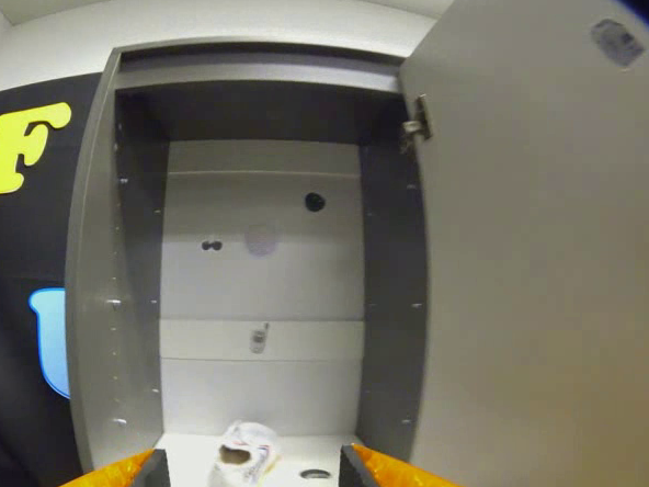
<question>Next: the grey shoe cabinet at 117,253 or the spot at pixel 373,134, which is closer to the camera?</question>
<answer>The grey shoe cabinet at 117,253</answer>
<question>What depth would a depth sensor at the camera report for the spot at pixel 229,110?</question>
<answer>48.2 cm</answer>
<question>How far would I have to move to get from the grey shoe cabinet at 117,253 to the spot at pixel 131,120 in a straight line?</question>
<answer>20.8 cm</answer>
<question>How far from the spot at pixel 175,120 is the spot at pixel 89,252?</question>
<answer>31.9 cm</answer>
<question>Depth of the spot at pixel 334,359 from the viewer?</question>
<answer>58.6 cm</answer>
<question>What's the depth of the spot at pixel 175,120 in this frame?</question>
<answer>50.4 cm</answer>
